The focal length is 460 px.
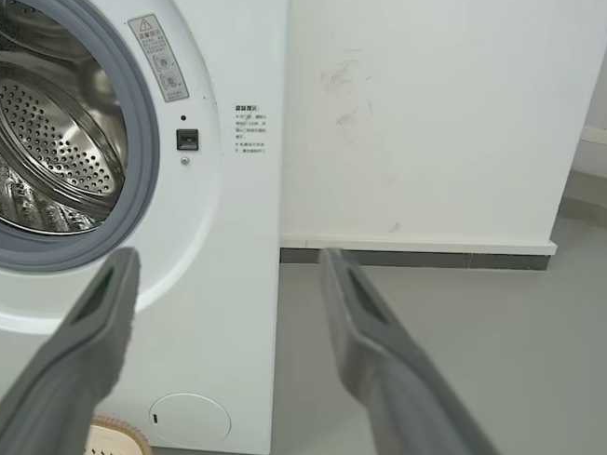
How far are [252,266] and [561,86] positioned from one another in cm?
85.6

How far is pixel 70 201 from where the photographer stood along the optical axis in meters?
0.80

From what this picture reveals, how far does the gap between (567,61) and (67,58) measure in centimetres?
97.1

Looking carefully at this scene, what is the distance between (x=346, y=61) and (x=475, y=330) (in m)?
0.60

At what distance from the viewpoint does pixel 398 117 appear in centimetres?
104.0

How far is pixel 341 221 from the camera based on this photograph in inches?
44.82

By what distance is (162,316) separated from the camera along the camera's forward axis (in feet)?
1.72

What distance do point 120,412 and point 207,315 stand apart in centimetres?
21.4

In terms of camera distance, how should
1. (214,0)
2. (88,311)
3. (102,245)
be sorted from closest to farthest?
(88,311), (214,0), (102,245)

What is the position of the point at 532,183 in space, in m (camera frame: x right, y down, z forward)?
(0.503, -0.098, 1.129)

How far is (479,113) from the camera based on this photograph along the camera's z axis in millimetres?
1051

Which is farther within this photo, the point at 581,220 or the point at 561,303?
the point at 581,220

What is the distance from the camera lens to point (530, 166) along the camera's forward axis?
3.643 ft

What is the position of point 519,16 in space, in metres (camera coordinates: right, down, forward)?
(0.410, -0.410, 0.973)

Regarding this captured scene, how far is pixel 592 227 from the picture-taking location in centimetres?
148.3

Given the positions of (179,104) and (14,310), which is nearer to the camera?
(179,104)

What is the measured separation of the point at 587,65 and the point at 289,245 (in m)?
0.72

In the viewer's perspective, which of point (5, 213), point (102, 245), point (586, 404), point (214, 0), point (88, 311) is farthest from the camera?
point (586, 404)

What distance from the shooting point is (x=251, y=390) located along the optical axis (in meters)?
0.58

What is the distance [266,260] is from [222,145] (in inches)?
5.24

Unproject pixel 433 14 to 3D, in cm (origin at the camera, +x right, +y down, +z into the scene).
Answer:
(24.7, -41.7, 95.8)

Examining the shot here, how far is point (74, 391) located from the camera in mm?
70

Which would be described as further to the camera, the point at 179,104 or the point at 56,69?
the point at 56,69
